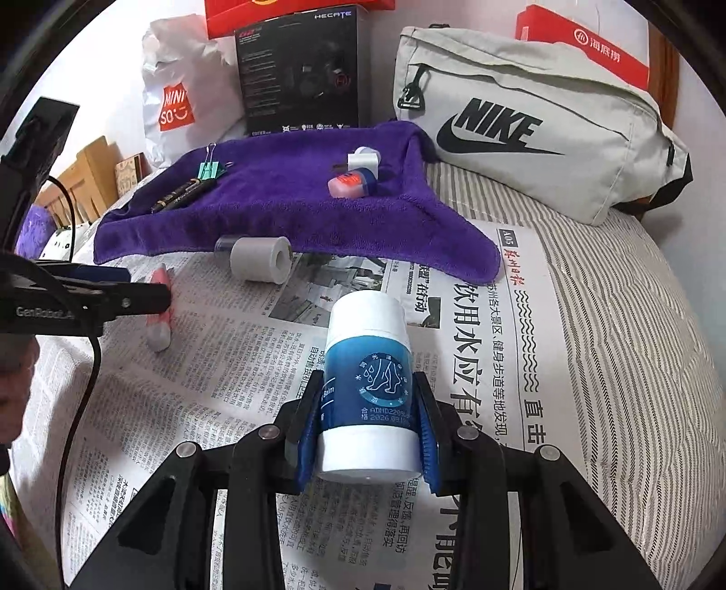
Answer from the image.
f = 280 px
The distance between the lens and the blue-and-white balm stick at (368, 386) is 8.9 cm.
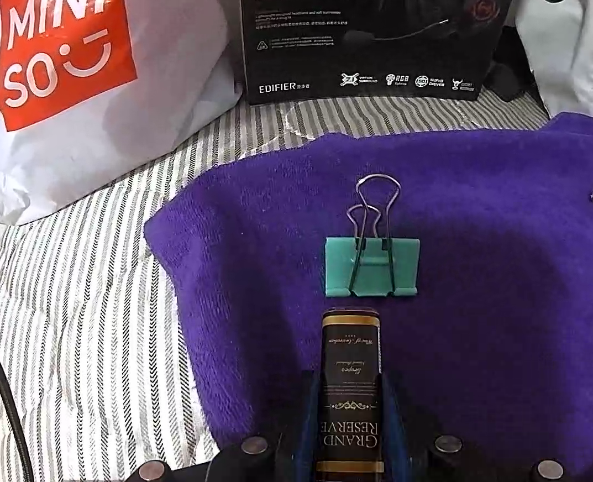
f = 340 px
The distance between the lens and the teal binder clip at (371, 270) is 14.3 cm.
